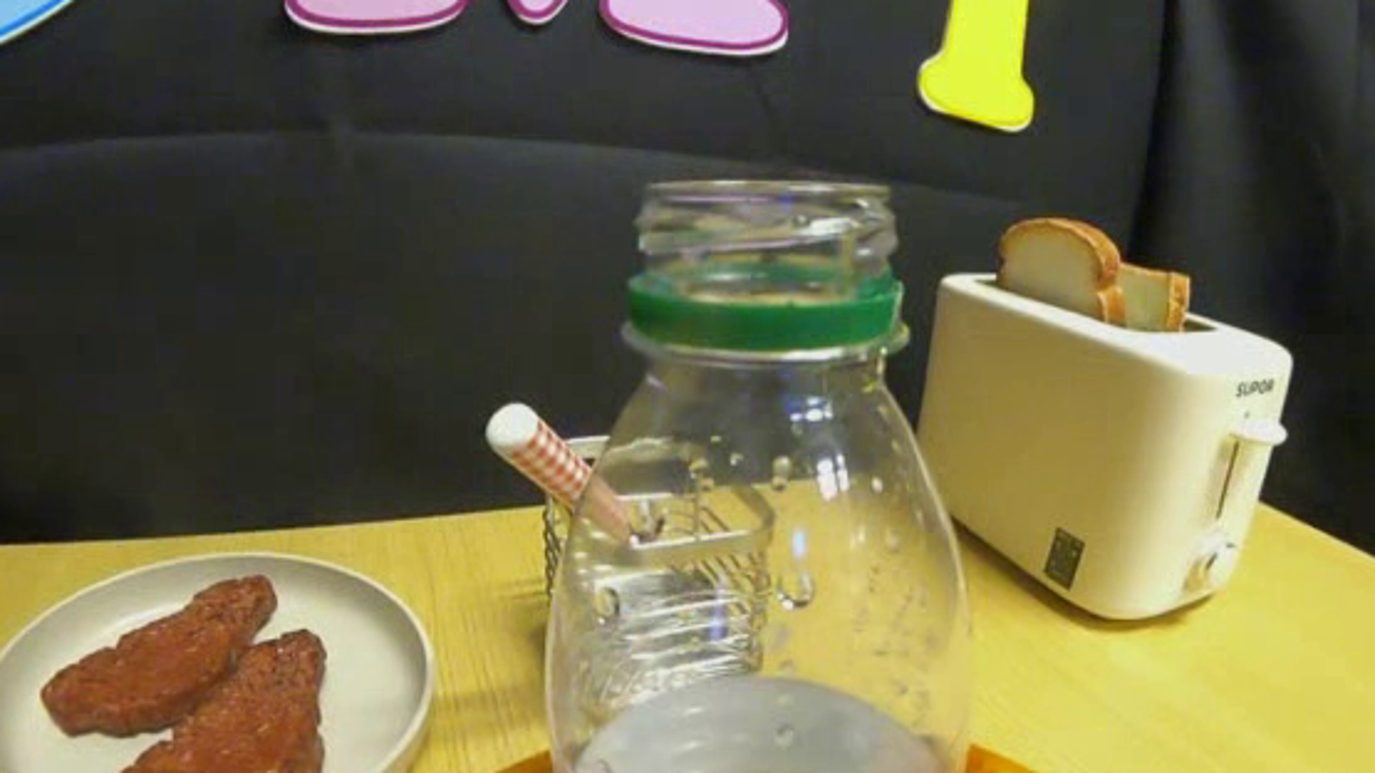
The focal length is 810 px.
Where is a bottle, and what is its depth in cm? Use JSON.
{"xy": [756, 662], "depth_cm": 8.9}
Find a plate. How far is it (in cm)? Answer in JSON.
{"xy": [315, 608], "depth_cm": 31.4}
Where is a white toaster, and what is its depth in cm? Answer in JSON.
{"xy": [1098, 427], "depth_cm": 35.2}
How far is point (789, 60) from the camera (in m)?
0.518
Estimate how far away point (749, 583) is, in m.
0.089
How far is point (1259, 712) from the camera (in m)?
0.295
